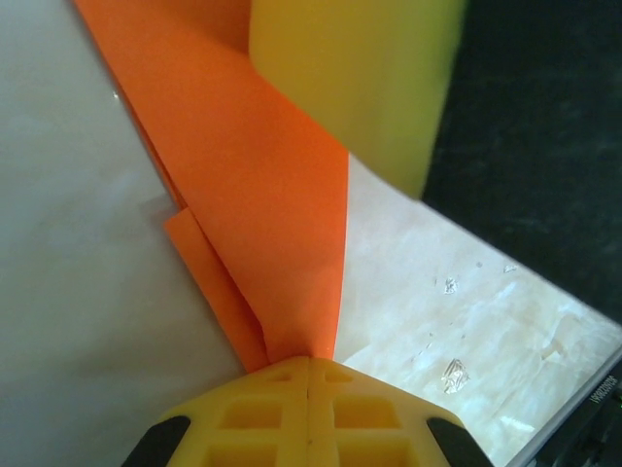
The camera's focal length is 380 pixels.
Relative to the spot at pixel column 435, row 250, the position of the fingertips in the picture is lower.
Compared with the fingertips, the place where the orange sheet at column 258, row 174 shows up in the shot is higher.
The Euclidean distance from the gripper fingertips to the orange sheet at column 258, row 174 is 5.2 cm.
